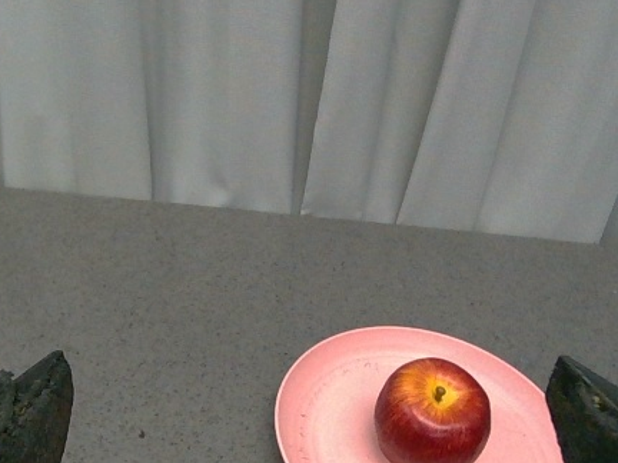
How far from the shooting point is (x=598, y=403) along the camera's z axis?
0.292ft

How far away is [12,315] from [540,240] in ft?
2.10

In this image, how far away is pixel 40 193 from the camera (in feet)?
2.42

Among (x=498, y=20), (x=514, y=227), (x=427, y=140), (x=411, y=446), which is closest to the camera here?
(x=411, y=446)

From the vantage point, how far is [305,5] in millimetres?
652

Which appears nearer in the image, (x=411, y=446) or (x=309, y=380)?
(x=411, y=446)

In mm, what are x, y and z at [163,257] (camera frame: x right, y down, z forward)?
(-165, 30, 637)

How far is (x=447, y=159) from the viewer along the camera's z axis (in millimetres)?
711

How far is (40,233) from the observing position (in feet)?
2.15

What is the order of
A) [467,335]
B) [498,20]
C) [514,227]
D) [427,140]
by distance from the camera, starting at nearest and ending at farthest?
1. [467,335]
2. [498,20]
3. [427,140]
4. [514,227]

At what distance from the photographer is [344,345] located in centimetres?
50.3

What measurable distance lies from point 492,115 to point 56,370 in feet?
2.18

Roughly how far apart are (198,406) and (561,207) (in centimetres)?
53.3

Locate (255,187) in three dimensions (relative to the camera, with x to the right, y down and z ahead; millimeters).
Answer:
(-71, -56, 745)

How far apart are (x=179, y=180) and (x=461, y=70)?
1.201 ft

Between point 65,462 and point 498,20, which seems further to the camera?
point 498,20

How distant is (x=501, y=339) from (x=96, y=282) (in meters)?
0.42

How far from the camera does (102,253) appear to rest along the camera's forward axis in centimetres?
63.3

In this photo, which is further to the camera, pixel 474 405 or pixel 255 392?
pixel 255 392

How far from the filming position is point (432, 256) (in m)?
0.70

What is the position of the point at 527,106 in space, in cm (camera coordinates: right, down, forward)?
(25.0, -14.3, 69.5)

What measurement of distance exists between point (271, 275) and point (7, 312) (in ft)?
0.90

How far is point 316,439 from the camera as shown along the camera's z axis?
428 millimetres
